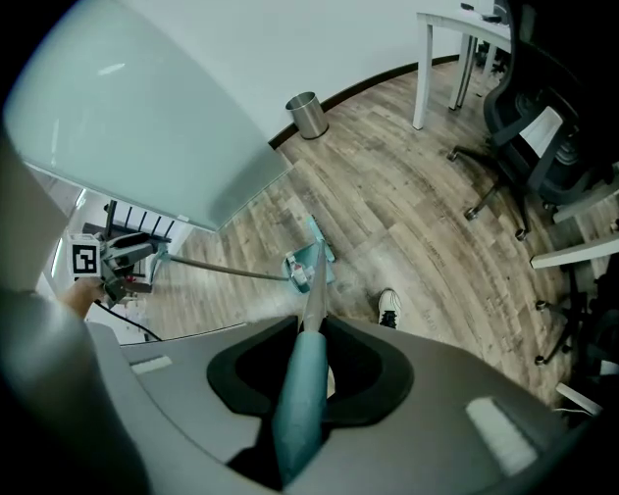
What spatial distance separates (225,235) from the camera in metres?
1.201

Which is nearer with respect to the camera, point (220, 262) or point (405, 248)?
point (405, 248)

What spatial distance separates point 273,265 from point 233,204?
62.5 centimetres

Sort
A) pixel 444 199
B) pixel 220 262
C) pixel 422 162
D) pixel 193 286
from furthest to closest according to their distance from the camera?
pixel 193 286, pixel 220 262, pixel 422 162, pixel 444 199

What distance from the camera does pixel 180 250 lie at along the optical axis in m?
1.564

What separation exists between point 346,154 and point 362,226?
20.88 inches

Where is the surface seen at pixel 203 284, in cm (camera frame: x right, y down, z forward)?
(-101.0, 35.8, 121.9)

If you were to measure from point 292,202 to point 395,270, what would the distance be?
0.747 meters

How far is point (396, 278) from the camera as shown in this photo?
0.649 metres

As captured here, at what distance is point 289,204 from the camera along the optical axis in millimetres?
975

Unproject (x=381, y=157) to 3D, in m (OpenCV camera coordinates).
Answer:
(0.445, -0.564, 0.779)

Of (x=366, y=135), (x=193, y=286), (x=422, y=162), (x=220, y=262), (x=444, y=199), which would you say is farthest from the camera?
(x=193, y=286)

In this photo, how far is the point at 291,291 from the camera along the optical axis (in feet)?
2.808

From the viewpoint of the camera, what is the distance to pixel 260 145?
78.9 cm

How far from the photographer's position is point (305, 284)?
31.30 inches

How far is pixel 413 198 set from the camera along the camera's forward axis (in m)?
0.672

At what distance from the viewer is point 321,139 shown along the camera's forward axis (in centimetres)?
98.4

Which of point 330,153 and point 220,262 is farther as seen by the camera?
point 220,262

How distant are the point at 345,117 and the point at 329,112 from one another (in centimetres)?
19.9

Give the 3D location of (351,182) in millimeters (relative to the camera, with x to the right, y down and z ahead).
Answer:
(254, -391, 827)

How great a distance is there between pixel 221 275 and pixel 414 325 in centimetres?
137.2

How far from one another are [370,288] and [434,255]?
36.2 centimetres

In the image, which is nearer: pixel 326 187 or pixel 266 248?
pixel 326 187
